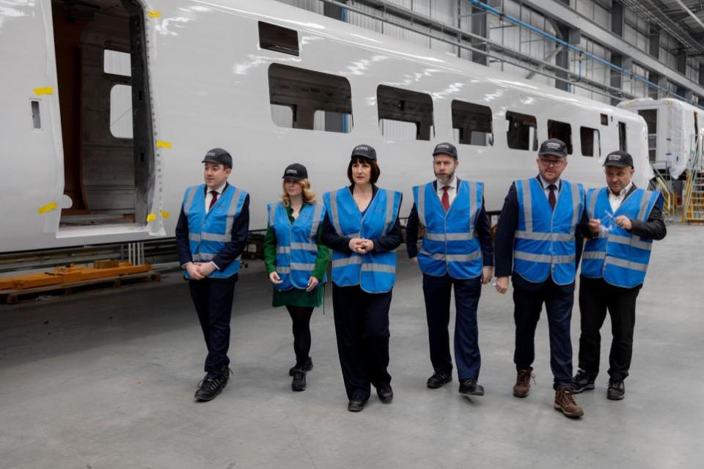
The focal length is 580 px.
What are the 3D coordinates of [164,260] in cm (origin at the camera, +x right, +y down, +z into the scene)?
(-277, 39, 864)

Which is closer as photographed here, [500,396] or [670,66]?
[500,396]

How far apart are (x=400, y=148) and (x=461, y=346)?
3.88 m

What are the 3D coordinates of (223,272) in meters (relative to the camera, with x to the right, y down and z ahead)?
(-0.88, 0.26, 4.01)

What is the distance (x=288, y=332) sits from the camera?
5.79 m

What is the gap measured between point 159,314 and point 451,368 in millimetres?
3598

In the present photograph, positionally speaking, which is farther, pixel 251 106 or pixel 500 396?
pixel 251 106

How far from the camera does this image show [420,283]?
8.56 metres

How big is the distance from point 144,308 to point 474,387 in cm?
425

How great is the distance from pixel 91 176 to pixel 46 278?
137cm

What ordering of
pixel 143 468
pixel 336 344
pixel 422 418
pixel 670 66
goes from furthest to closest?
pixel 670 66, pixel 336 344, pixel 422 418, pixel 143 468

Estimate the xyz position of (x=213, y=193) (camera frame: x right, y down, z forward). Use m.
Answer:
(-0.98, -0.29, 4.13)

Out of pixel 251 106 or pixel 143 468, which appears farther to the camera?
pixel 251 106

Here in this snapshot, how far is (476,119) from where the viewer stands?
8883mm

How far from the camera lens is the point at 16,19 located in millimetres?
4098

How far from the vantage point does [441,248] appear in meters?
4.01

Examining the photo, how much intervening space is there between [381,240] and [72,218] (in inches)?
154

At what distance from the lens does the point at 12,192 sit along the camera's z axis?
4129mm

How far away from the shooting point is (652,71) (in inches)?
1220

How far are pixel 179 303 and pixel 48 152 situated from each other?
3138mm

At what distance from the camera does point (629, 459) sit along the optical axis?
317cm

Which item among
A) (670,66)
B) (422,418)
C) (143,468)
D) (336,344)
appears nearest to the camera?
(143,468)

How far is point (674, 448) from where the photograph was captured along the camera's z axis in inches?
130
